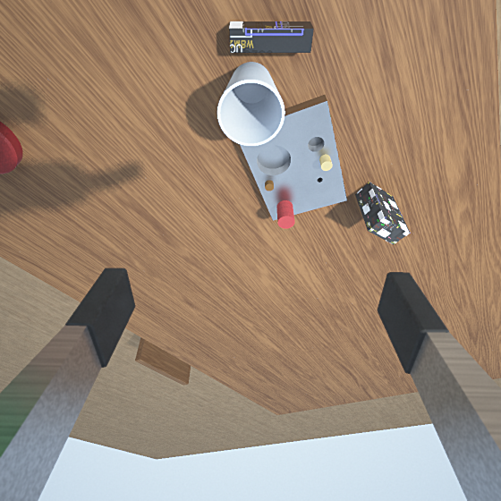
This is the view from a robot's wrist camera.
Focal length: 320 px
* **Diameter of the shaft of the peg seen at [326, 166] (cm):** 1.5
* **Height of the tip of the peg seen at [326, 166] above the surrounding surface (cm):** 1.8
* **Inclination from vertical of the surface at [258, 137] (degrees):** 8
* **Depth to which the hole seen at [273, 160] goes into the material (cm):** 1.7
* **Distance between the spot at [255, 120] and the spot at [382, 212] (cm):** 22.2
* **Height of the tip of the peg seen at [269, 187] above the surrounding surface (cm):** 1.0
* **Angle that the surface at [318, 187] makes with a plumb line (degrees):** 90
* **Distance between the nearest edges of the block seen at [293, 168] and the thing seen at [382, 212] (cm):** 1.8
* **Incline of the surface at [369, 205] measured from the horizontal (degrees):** 90
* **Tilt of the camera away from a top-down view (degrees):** 47
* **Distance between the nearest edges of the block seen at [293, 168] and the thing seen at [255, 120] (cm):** 1.7
